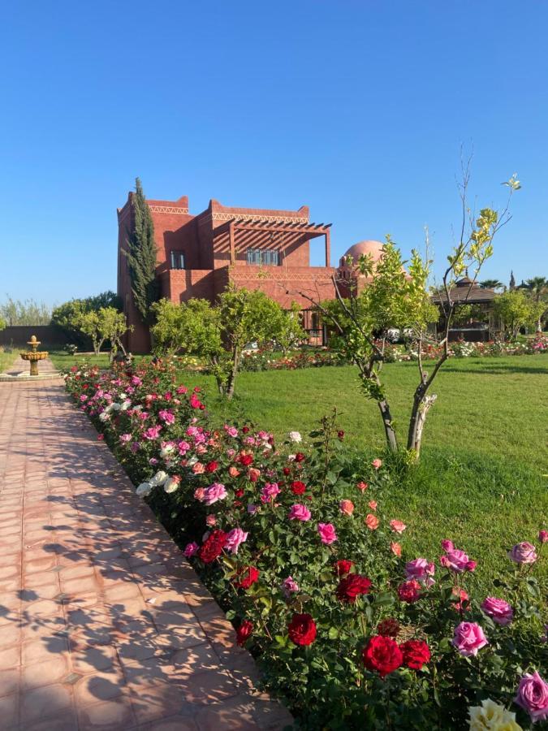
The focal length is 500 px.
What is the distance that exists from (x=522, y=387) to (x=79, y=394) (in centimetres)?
883

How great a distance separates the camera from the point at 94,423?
757cm

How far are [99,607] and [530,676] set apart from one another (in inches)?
85.1

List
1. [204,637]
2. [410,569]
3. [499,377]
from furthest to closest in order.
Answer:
[499,377] → [204,637] → [410,569]

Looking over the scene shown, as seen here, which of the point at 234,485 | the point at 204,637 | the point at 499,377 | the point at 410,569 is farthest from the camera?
the point at 499,377

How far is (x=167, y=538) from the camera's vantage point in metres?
3.44

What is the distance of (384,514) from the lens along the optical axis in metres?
3.60

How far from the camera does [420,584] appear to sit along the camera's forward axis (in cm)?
202

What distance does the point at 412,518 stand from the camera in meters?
3.62

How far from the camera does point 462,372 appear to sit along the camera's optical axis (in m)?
13.3

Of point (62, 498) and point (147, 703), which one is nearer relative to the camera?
point (147, 703)

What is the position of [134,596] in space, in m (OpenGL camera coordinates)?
(-0.76, -1.26, -2.73)

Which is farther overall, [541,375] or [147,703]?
[541,375]

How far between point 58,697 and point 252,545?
3.42 ft

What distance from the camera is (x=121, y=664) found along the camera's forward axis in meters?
2.19

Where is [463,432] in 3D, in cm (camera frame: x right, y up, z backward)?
(239, -85, -630)

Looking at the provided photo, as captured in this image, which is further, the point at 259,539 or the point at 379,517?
the point at 379,517

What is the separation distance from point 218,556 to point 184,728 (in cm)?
69

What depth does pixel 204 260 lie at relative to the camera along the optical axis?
92.9 ft

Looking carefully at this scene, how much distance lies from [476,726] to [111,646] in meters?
1.71

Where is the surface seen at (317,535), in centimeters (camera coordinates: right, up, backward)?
(22, -85, -250)

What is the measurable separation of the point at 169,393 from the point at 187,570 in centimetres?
310

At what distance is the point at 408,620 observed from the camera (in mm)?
2215
